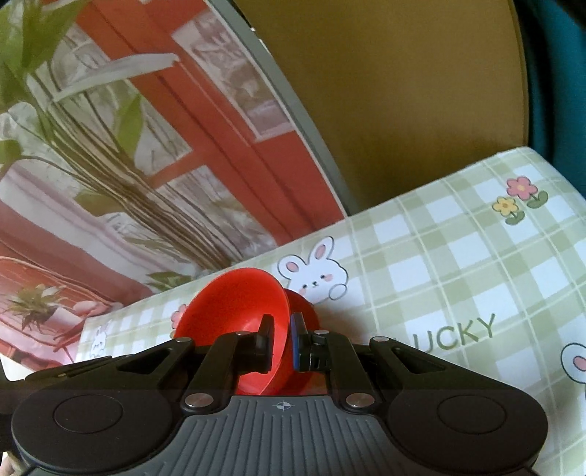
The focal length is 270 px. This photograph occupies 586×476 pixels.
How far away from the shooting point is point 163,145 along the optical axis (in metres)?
0.263

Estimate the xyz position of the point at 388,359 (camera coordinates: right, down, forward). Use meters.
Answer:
(0.032, 0.031, 0.073)

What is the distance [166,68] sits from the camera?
0.197 meters

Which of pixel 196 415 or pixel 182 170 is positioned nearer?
pixel 196 415

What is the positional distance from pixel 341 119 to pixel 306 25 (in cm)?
11.5

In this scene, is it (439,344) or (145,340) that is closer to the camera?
(439,344)

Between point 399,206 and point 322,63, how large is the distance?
0.181 meters

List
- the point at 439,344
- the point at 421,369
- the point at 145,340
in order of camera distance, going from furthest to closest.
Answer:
the point at 145,340 > the point at 439,344 > the point at 421,369

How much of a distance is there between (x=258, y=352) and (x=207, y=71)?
241mm

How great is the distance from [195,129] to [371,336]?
0.868 feet

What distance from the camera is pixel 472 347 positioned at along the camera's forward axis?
17.0 centimetres

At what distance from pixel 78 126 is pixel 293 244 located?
0.307 meters

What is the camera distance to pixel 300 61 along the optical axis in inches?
8.70

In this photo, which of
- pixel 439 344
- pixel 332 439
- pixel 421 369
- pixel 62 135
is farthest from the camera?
pixel 62 135

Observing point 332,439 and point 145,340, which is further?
point 145,340

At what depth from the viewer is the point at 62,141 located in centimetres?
22.5

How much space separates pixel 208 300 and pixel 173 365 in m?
0.144

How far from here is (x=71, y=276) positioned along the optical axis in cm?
42.8

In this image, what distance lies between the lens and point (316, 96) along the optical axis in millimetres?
251

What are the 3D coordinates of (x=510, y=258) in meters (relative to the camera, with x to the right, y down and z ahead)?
(0.213, 0.002, 0.186)

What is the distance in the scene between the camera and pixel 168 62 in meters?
0.193

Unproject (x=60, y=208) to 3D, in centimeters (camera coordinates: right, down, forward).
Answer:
(-31.5, -6.9, 29.9)

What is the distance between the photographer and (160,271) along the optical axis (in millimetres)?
456
